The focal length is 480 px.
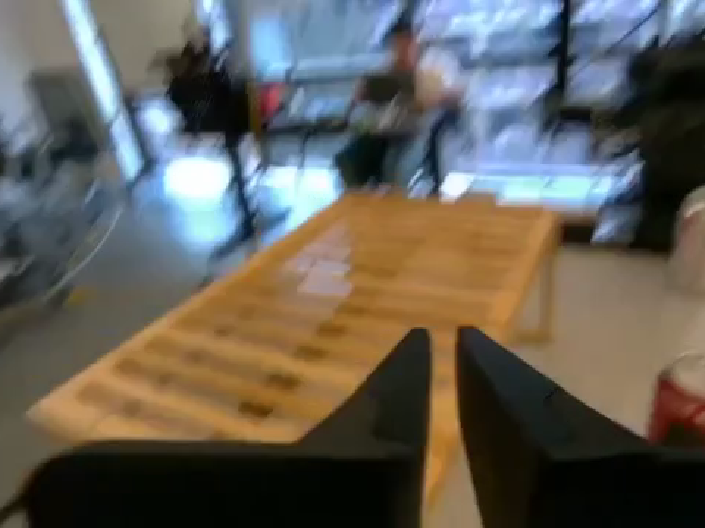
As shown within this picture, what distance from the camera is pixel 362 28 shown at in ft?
9.00

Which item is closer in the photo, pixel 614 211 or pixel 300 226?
pixel 300 226

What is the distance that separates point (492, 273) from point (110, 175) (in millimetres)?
3509

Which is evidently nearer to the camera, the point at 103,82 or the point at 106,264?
the point at 106,264

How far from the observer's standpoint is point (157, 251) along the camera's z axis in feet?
9.44

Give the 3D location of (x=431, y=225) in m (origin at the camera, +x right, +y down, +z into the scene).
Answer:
(0.079, -0.039, 0.474)

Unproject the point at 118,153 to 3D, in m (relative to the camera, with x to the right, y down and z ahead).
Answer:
(-1.588, -0.755, 3.338)

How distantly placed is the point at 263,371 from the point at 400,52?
2.57 m

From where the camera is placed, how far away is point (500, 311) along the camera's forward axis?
32.8 centimetres

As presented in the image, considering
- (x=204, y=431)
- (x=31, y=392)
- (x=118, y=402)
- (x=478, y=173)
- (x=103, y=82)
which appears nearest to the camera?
(x=204, y=431)

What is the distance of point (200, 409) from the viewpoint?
28.9cm

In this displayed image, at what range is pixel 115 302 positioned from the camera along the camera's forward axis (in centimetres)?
239.7

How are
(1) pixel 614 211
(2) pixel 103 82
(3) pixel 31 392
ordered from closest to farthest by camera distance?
(1) pixel 614 211, (3) pixel 31 392, (2) pixel 103 82

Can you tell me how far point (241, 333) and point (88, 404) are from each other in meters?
0.10

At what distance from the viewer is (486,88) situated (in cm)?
259.1

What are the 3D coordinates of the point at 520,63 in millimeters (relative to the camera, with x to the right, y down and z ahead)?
(906, -1079, 2507)

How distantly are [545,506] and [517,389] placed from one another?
19 millimetres

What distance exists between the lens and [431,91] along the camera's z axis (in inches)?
93.44

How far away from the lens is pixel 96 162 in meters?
3.27

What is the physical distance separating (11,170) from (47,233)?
0.41 m

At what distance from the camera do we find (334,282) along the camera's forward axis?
40.2 cm

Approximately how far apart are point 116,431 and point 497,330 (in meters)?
0.24

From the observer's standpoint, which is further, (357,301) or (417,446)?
(357,301)
